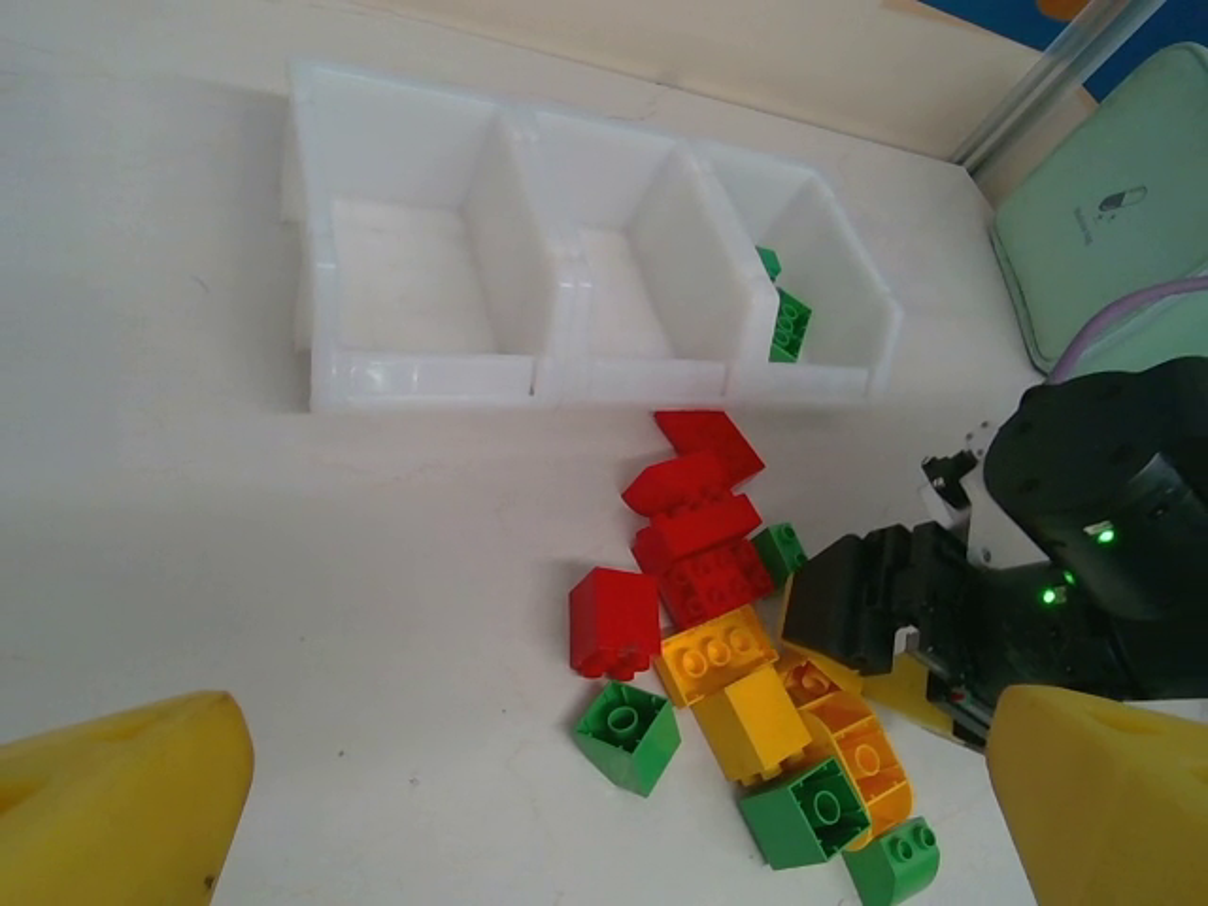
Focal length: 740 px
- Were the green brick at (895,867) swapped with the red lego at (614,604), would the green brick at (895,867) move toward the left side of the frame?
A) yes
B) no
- A
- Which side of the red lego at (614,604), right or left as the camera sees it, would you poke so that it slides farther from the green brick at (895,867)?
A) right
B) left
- A
